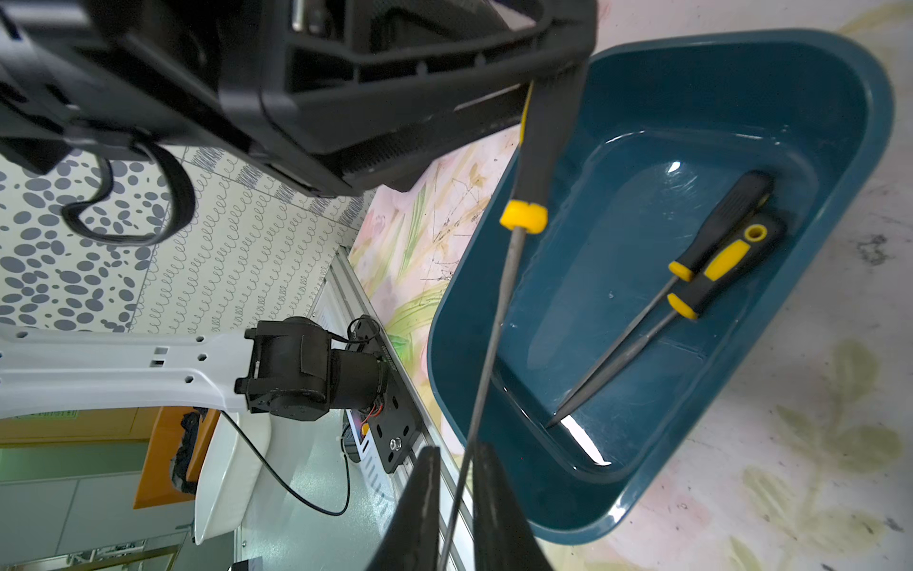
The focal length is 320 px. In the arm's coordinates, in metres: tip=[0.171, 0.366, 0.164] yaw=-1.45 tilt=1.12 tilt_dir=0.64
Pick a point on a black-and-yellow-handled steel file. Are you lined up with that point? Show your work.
Black-and-yellow-handled steel file: at (746, 248)
Where the gripper would land if it went straight down: (634, 451)
Offset right in the image ≈ 0.079 m
Offset up in the image ≈ 0.089 m
Image right, in the arm's axes = (cos(yaw), sin(yaw)) = (cos(-1.45), sin(-1.45)) = (0.121, -0.993)
Image up, in the arm's axes = (-sin(yaw), cos(yaw)) = (0.993, 0.121)
Move = offset right × image right + offset up × image up = 0.079 × (0.121, -0.993) + 0.089 × (0.993, 0.121) = (0.098, -0.068) m
Target = tip + move = (0.171, 0.366) + (0.098, -0.068) = (0.269, 0.298) m
Distance to move = √(0.098² + (-0.068)²) = 0.119 m
Lined up (within 0.02 m)? 0.119 ≥ 0.02, so no
